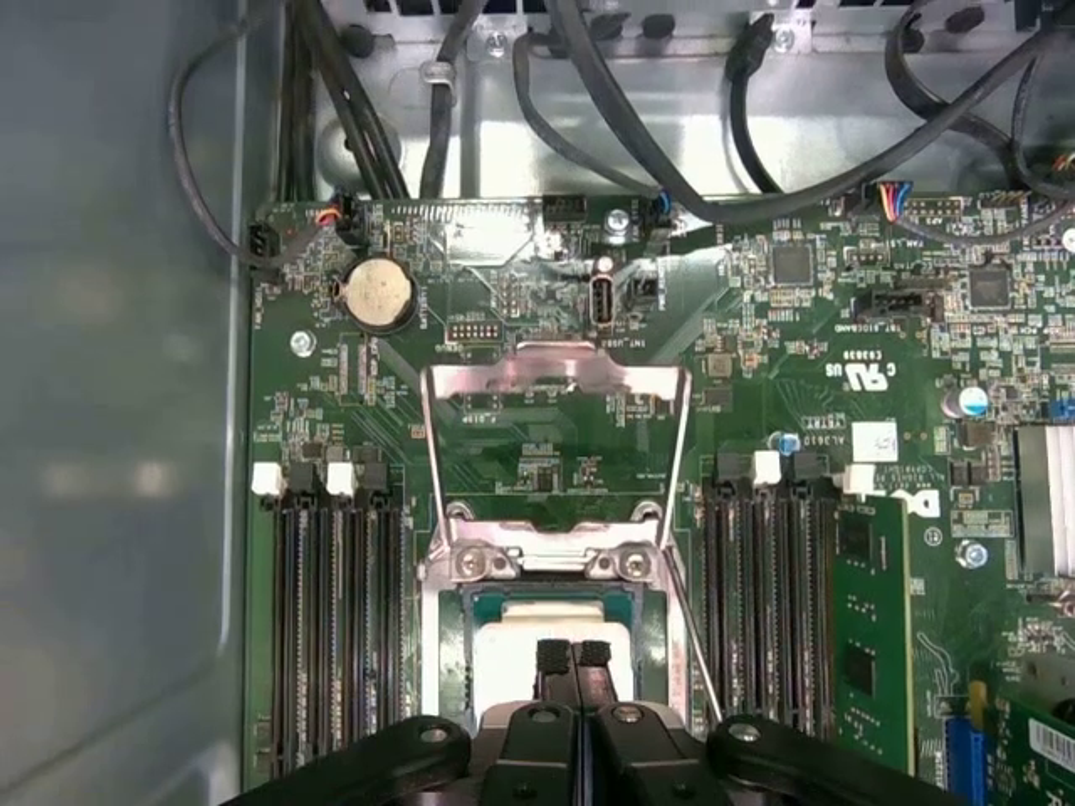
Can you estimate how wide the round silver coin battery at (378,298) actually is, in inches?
0.9 in

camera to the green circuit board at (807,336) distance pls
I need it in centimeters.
19.6 cm

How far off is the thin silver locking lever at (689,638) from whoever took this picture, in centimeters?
18.9 cm

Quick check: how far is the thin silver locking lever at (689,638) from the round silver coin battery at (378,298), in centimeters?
13.2 cm

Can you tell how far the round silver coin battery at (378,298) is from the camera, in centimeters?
19.4 cm

